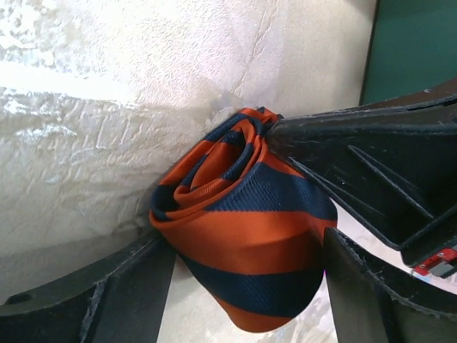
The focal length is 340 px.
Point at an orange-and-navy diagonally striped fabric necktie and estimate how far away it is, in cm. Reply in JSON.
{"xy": [245, 220], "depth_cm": 12.7}
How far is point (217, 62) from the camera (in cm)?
15.9
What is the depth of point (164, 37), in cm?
13.5
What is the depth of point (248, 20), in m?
0.171
